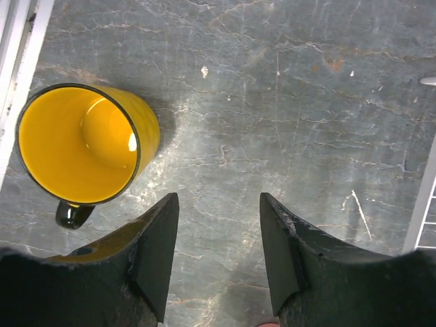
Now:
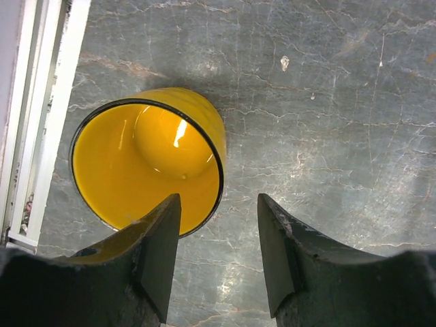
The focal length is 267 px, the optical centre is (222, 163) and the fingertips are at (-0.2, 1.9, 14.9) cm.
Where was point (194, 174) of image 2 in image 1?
[133, 164]
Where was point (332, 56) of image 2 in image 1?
[240, 66]
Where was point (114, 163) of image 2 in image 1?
[63, 154]
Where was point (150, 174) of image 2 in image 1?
[95, 163]
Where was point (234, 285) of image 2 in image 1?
[176, 274]
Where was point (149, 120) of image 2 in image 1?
[95, 117]
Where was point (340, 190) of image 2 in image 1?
[260, 178]
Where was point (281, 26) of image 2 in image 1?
[199, 43]
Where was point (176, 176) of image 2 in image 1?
[119, 166]
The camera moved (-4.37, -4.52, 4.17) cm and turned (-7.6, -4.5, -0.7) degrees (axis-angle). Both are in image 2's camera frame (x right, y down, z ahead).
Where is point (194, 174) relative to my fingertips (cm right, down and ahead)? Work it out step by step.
Match in image 1: (133, 164)
Lens distortion: small
Corrected for the turn = (133, 164) rotated by (7.6, 4.5, 0.7) degrees = (155, 128)
Parallax in y = 128 - 174 = -46 px
Pixels from centre = 128 - 163 = -35 px
Depth = (focal length * move down - pixels from centre * move ahead) / parallax = (267 * (-4.52) - (-35) * 4.17) / (-46) = (-1206.84 - (-145.95)) / (-46) = -1060.89 / (-46) = 23.1 cm
Right of the camera = (x - centre x) * depth / focal length = (194 - 222) * 23.1 / 267 = -2.4 cm
Down from the camera = (y - centre y) * depth / focal length = (174 - 163) * 23.1 / 267 = 1.0 cm
Offset = (right, down, depth) - fingertips = (-2.4, 1.0, 23.1) - (-0.2, 1.9, 14.9) = (-2.2, -0.9, 8.2) cm
If I closed now, would that point be between the fingertips? no
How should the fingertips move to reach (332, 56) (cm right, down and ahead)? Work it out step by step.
Match in image 1: (240, 66)
Lens distortion: small
Corrected for the turn = (240, 66) rotated by (7.6, 4.5, 0.7) degrees = (264, 23)
Parallax in x = 264 - 332 = -68 px
Pixels from centre = 264 - 222 = 42 px
Depth = (focal length * move right - pixels from centre * move ahead) / parallax = (267 * (-4.37) - 42 * 4.17) / (-68) = (-1166.79 - 175.14) / (-68) = -1341.93 / (-68) = 19.7 cm
Right of the camera = (x - centre x) * depth / focal length = (332 - 222) * 19.7 / 267 = 8.1 cm
Down from the camera = (y - centre y) * depth / focal length = (56 - 163) * 19.7 / 267 = -7.9 cm
Offset = (right, down, depth) - fingertips = (8.1, -7.9, 19.7) - (-0.2, 1.9, 14.9) = (8.3, -9.8, 4.8) cm
If I closed now, would that point be between the fingertips? no
